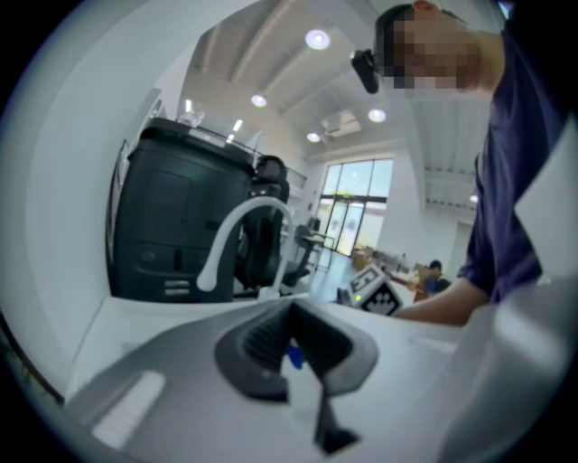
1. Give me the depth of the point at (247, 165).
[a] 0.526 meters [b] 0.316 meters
a
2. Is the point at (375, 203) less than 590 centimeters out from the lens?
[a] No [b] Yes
b
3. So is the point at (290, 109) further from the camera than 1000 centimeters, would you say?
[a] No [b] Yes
a
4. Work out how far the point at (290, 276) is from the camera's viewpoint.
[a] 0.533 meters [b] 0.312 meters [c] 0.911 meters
c
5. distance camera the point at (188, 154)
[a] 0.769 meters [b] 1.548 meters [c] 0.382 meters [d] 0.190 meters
c
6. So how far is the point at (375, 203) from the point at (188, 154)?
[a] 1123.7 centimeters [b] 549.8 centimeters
b
